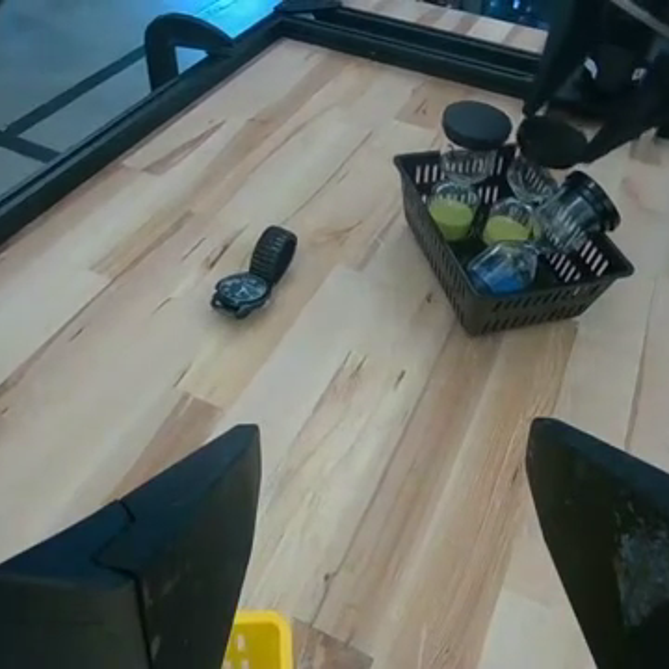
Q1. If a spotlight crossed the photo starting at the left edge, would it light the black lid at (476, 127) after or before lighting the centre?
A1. After.

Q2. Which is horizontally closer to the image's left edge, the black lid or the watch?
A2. The watch.

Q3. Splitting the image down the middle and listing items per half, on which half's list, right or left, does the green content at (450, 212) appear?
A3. Right.

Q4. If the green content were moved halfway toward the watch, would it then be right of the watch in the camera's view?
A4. Yes.

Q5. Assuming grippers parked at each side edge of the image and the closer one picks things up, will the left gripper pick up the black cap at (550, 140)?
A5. No.

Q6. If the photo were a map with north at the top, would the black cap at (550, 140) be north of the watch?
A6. Yes.

